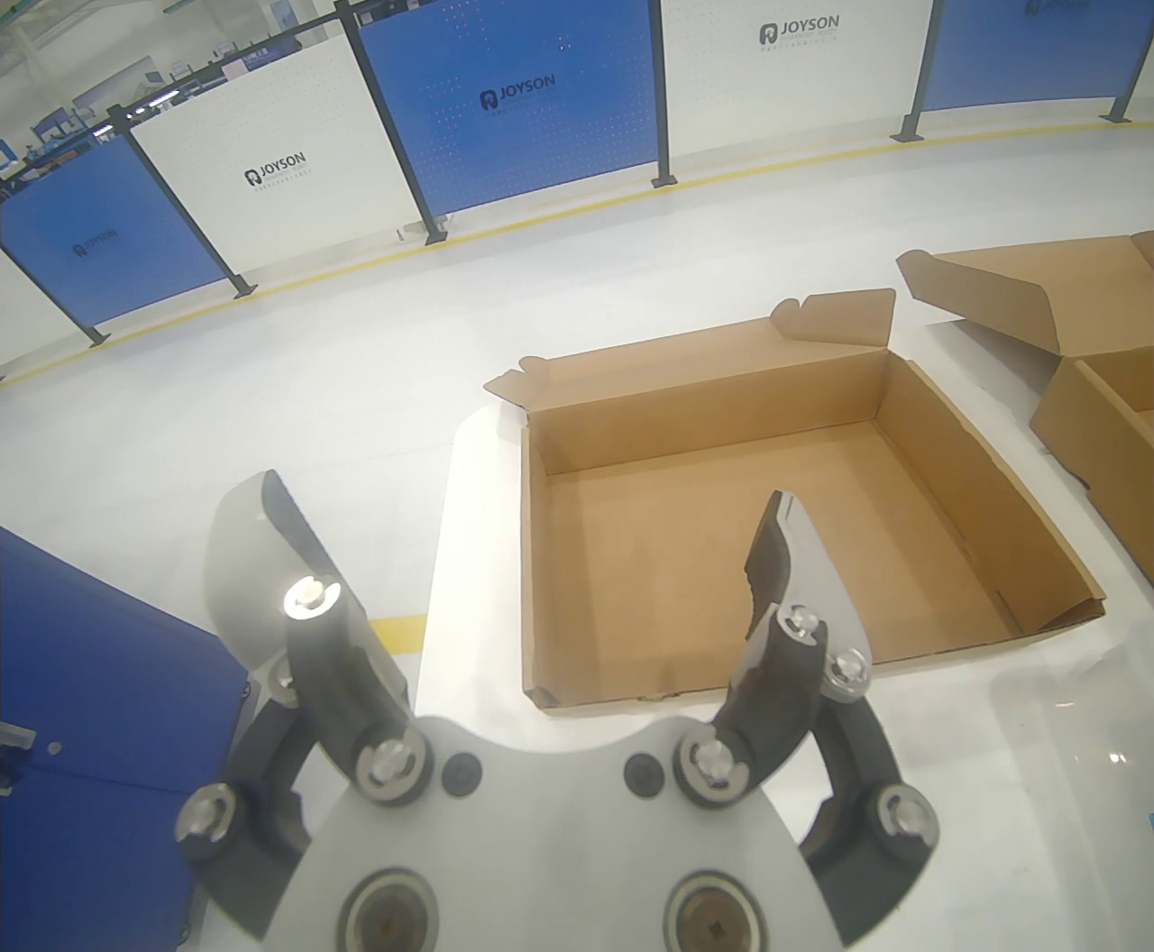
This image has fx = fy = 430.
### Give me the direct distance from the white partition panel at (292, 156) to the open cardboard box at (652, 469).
I get 3.361 m.

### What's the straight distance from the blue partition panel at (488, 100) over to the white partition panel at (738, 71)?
1.412 m

